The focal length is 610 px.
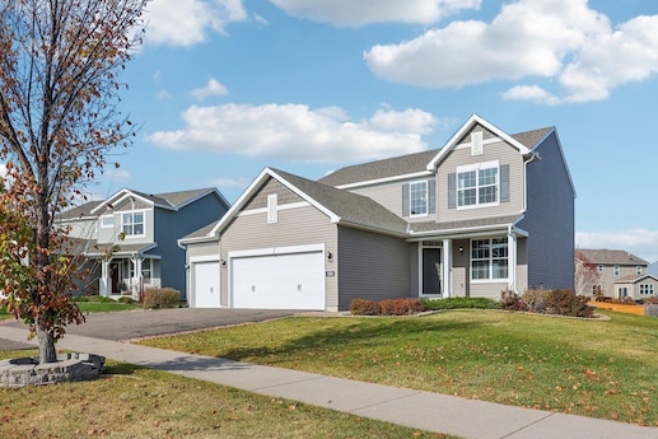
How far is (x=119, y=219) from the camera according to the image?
39.6m

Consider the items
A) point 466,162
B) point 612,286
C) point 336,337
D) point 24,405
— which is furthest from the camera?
point 612,286

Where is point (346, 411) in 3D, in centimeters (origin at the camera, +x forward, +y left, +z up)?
(781, -23, -243)

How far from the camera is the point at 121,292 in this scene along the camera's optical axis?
39.7 m

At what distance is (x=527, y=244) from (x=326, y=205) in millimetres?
8179

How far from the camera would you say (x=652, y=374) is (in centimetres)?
1005

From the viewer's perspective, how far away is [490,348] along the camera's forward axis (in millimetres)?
12696

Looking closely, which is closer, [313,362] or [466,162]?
[313,362]

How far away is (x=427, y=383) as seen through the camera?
9.58 meters

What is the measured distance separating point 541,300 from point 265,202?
11.5 m

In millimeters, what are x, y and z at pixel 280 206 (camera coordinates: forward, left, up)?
(25045, 1970, 524)

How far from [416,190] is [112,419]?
2178 cm

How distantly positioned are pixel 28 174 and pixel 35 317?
241cm

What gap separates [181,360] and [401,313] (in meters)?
10.1

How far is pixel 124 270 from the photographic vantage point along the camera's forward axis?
1602 inches

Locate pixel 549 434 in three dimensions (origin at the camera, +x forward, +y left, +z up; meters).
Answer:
(6.69, -2.40, -2.34)

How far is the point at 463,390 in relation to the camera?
905cm

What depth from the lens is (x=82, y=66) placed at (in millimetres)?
11113

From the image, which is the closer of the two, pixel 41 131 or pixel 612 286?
pixel 41 131

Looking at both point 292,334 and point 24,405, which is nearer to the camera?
point 24,405

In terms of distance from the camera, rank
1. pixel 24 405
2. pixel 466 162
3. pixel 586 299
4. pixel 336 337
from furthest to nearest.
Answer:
pixel 466 162, pixel 586 299, pixel 336 337, pixel 24 405

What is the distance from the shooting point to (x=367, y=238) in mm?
24637

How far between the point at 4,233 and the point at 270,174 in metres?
16.1
